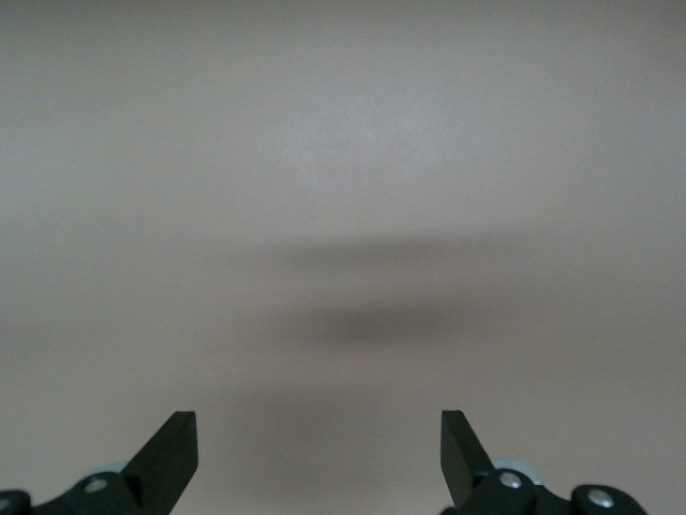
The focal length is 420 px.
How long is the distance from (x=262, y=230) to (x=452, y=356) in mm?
269

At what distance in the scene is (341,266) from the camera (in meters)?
0.480

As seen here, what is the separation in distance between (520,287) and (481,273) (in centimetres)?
4.8

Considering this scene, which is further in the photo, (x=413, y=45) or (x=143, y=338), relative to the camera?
(x=143, y=338)

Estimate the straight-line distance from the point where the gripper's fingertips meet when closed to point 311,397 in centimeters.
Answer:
36.2

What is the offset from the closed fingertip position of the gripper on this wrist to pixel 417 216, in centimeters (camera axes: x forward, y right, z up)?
(30.2, 9.0, 11.4)

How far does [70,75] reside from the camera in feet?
1.493

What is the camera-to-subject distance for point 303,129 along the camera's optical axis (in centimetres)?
45.3

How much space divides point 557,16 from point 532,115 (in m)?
0.099

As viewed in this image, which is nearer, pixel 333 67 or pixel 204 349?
pixel 333 67

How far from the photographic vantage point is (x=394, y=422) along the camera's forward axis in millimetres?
509

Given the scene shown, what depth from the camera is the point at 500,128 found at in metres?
0.443

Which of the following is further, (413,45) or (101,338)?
(101,338)

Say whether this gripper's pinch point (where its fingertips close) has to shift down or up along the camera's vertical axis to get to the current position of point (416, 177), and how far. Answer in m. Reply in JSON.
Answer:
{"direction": "up", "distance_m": 0.155}

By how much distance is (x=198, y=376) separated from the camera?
511 millimetres

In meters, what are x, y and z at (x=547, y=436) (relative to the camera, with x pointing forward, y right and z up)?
(0.507, 0.247, -0.214)

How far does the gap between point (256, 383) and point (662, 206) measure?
504 mm

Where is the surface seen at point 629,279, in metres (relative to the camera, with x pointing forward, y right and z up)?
(0.467, 0.321, -0.020)

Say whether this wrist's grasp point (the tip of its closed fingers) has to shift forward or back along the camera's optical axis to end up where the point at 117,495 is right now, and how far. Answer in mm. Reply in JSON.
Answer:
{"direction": "back", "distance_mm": 65}

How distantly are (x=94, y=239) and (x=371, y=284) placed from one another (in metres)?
0.328

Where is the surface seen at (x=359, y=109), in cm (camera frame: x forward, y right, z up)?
(44.7, 1.4, 16.4)

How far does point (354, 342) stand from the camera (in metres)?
0.496

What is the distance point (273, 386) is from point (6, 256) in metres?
0.355

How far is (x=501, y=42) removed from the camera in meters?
0.429

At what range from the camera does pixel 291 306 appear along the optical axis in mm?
491
